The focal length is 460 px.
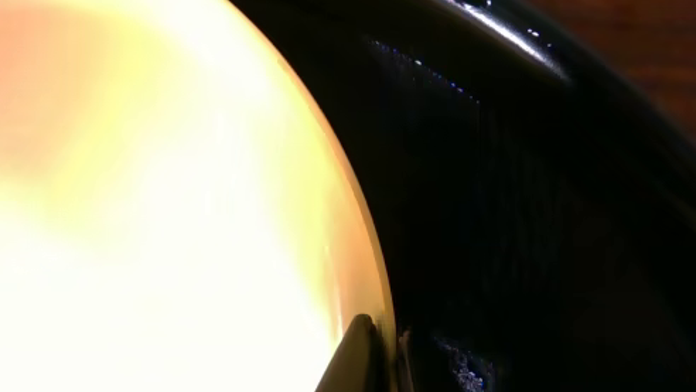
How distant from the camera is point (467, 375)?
4.14 inches

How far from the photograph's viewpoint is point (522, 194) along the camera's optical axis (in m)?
0.100

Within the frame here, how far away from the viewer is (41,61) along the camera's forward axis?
0.115m

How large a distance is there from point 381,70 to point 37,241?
0.097m

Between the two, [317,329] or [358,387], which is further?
[317,329]

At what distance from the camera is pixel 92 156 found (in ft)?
0.381

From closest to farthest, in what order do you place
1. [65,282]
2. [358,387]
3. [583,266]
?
[358,387] < [583,266] < [65,282]

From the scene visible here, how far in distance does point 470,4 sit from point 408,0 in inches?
0.51

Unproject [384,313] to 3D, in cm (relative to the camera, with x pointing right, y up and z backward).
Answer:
(0.7, -2.2, -8.8)

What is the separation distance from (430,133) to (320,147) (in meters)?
0.025

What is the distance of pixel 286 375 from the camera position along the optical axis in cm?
10.9

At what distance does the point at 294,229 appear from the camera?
10.6cm

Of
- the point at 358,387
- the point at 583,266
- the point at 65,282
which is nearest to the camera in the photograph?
the point at 358,387

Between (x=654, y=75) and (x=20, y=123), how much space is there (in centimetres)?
15.1

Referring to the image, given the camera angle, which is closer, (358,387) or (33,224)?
(358,387)

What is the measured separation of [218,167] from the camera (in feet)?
0.360

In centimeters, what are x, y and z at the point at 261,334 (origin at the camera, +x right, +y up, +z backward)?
(-2.0, -3.2, -11.0)

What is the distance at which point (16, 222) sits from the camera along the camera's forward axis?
12.2cm

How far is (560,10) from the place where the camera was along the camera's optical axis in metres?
0.098

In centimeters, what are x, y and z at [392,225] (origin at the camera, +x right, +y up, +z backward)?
(1.0, -0.7, -10.6)

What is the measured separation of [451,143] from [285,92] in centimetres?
3.9

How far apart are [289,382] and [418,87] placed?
0.244ft
